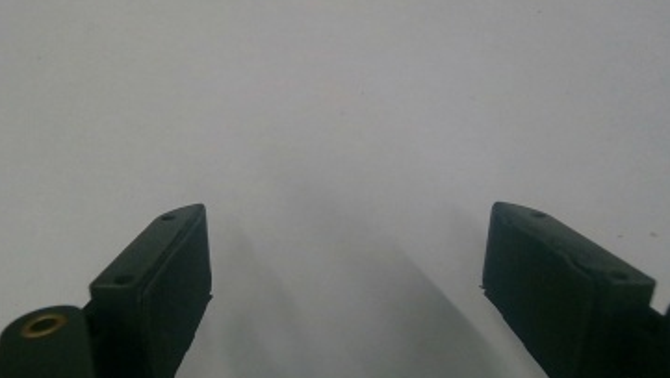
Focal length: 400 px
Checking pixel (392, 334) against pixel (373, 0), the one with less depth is pixel (392, 334).
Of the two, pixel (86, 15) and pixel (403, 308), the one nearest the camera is pixel (403, 308).
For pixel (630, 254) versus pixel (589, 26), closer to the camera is pixel (630, 254).
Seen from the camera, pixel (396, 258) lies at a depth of 12.5 centimetres.
